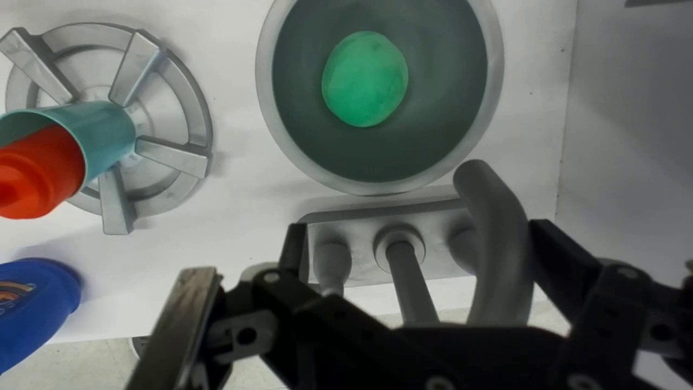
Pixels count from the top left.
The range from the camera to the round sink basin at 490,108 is 28 centimetres.
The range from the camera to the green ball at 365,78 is 29 centimetres.
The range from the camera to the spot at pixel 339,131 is 30 centimetres.
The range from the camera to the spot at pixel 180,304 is 10 centimetres.
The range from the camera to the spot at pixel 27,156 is 19 centimetres.
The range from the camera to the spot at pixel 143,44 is 26 centimetres.
